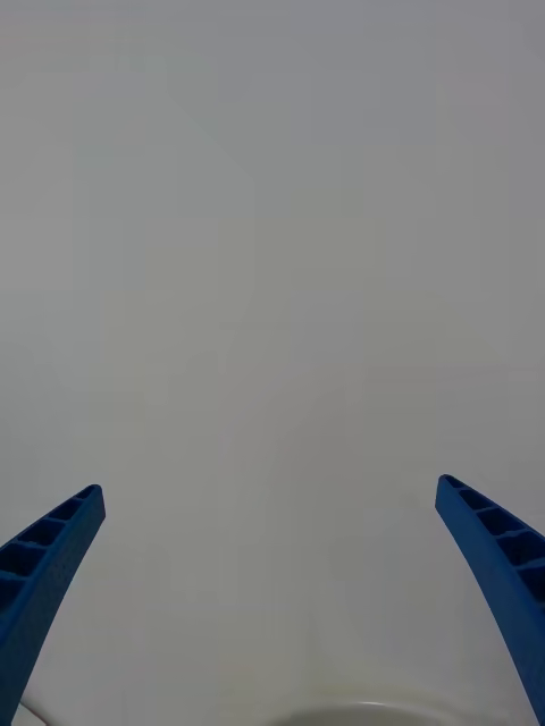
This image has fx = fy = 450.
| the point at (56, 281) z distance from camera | 37.1 cm. |
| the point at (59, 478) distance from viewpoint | 39.3 cm. |
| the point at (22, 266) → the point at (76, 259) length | 5.6 cm. |
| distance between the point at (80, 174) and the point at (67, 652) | 44.4 cm. |
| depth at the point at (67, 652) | 43.1 cm. |
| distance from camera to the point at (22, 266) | 37.8 cm. |
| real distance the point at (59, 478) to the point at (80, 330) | 13.5 cm. |
